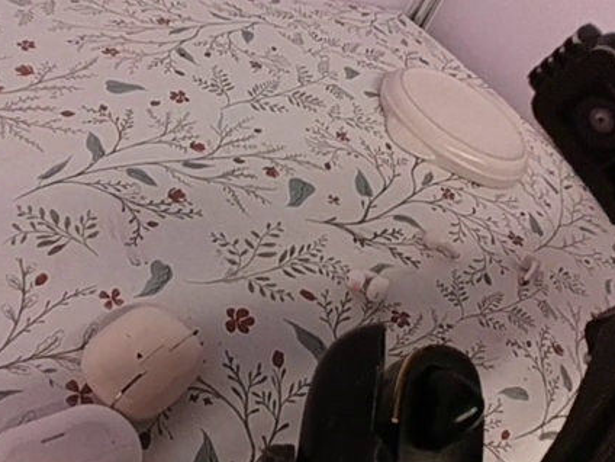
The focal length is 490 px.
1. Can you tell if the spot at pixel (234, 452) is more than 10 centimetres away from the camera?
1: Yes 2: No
1
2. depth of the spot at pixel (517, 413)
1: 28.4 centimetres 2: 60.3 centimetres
1
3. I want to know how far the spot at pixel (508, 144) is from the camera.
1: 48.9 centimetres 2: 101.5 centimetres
1
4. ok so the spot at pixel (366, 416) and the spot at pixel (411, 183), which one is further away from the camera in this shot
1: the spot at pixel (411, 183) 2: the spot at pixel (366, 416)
1
